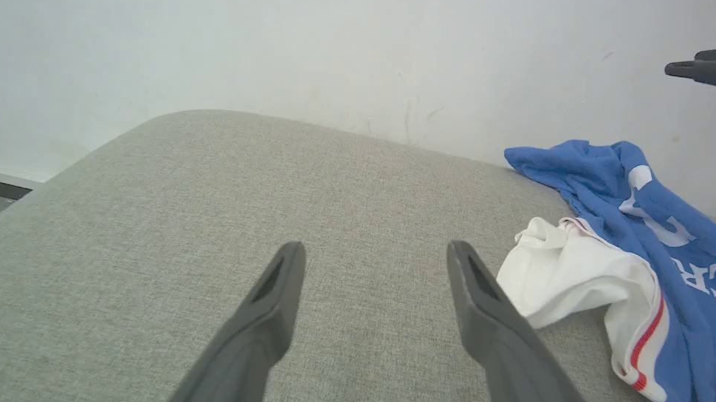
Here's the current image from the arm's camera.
What's the difference between how far the point at (475, 119) is and how far the point at (160, 299) is from the camera? Use cm. 33.3
Which of the point at (606, 271) and the point at (360, 72) is the camera farther from? point at (360, 72)
camera to the point at (379, 215) distance pls
Use cm. 27.9
